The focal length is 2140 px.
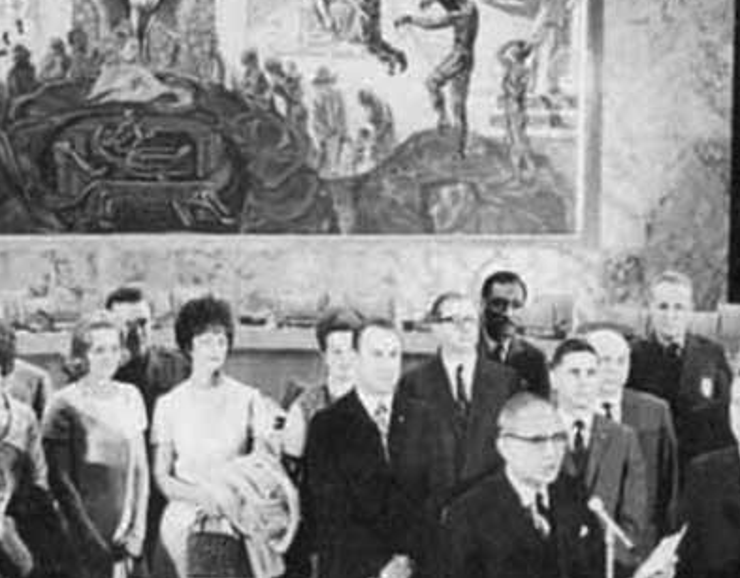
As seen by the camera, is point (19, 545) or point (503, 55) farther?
point (503, 55)

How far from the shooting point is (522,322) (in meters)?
16.0

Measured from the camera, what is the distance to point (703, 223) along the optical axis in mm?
17500

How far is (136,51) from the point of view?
16.7 metres

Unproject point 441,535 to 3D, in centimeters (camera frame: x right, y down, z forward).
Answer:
(25, 85, 736)

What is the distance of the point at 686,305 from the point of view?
9866 millimetres

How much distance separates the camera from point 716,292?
1756 cm

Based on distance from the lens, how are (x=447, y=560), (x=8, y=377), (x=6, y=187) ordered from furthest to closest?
(x=6, y=187)
(x=8, y=377)
(x=447, y=560)

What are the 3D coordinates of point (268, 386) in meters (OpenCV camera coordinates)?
(-0.72, 0.69, 15.10)

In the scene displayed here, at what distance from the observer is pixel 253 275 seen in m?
16.8

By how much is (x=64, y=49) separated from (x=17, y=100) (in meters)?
0.54

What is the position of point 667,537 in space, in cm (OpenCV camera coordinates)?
(115, 96, 832)

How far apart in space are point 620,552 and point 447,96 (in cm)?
937

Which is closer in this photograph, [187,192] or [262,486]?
[262,486]

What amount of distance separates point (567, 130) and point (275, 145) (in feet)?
7.63

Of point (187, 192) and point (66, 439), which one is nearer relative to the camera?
point (66, 439)

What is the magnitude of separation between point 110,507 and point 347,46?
8764mm

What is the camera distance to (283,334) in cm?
1575

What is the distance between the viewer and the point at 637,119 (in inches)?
680

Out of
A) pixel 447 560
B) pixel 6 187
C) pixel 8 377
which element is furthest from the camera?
pixel 6 187

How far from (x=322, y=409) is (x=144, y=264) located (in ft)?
28.6

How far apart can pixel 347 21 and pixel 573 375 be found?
30.4 ft

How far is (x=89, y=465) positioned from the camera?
8.69 metres
